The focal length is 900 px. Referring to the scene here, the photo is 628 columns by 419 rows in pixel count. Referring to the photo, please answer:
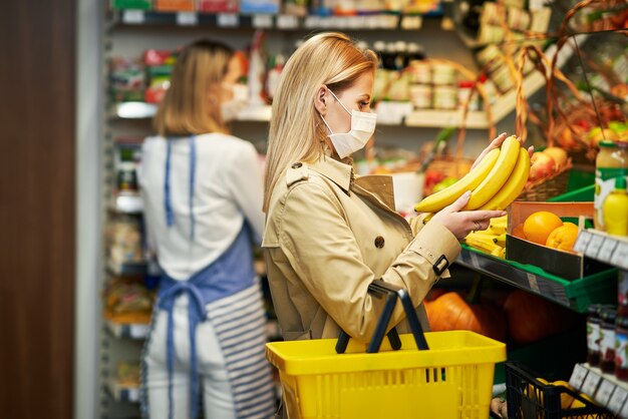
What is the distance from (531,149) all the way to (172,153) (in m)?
1.93

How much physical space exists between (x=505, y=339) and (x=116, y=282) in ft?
8.54

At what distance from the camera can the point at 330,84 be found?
7.59 feet

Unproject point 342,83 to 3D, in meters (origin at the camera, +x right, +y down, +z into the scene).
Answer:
(0.07, -0.33, 2.32)

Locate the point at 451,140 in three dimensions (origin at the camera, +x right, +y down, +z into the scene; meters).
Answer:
(0.74, -0.37, 4.81)

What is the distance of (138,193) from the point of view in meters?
4.63

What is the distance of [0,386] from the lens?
505 cm

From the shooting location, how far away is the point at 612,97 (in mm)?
3225

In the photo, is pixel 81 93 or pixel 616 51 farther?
pixel 81 93

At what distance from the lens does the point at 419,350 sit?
6.45 ft

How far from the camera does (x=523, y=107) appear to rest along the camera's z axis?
9.02ft

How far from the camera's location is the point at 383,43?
15.3 ft

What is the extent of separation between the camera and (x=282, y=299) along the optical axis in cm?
228

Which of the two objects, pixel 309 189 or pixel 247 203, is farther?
pixel 247 203

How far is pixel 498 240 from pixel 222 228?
1.66 meters

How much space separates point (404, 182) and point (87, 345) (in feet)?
8.06

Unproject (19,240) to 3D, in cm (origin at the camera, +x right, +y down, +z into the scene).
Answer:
(-165, 17, 504)

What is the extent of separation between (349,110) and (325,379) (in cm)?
74

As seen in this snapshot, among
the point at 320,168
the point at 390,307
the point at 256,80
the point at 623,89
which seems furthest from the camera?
the point at 256,80

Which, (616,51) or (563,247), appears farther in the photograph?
(616,51)

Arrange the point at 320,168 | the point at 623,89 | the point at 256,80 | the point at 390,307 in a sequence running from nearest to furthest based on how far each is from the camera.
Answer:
the point at 390,307 → the point at 320,168 → the point at 623,89 → the point at 256,80

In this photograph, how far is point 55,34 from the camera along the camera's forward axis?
16.5 feet

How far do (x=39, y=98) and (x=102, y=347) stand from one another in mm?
1432
